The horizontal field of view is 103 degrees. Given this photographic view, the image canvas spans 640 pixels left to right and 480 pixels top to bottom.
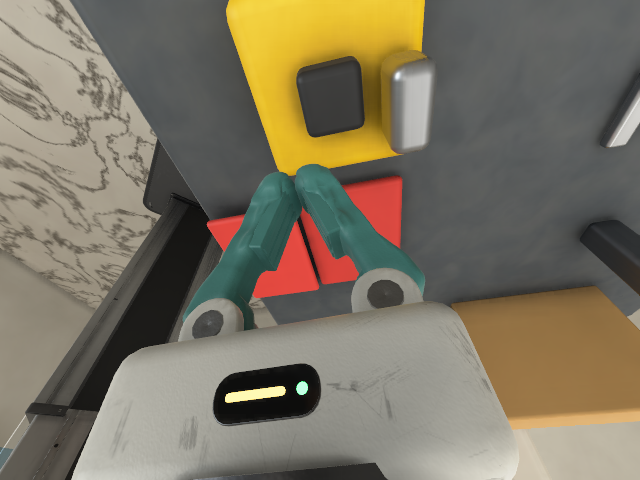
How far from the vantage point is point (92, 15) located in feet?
0.506

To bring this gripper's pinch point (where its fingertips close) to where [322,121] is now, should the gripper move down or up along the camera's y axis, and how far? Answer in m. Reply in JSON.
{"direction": "up", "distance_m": 0.033}

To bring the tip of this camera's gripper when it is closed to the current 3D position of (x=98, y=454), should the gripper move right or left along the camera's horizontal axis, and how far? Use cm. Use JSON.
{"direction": "left", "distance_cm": 2.7}

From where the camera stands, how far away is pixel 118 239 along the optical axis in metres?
1.382

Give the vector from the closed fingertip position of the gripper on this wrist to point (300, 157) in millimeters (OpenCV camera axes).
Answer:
(-2, -26, 37)

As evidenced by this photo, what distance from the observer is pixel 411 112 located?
4.42 inches

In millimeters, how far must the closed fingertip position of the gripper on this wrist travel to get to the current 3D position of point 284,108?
50

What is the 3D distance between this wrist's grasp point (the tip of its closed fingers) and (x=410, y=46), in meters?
0.085

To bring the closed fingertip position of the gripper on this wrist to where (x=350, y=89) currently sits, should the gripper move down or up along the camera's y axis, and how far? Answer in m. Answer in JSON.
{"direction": "up", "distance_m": 0.044}

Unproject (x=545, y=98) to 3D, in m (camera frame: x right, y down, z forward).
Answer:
(0.171, -0.107, 0.193)

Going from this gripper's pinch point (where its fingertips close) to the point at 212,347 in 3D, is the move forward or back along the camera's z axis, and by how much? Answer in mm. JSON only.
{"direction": "back", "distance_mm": 69}

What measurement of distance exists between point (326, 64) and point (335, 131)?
29 millimetres

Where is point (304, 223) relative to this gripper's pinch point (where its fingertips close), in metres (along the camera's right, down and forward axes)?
(-0.006, 0.008, 0.137)

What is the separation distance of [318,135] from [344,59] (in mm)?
34

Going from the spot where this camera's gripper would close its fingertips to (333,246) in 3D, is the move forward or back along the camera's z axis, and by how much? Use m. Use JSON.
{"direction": "back", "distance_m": 0.029}

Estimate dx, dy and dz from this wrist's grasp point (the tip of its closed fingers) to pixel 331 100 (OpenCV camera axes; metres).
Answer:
(0.015, -0.040, -0.001)

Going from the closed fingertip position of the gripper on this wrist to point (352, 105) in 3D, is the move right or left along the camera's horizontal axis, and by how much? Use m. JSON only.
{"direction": "right", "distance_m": 0.026}

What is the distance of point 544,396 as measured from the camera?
28.6cm

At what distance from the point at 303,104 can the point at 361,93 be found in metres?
0.028

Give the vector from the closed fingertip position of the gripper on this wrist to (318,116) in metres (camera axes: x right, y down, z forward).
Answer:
(0.009, -0.035, 0.004)
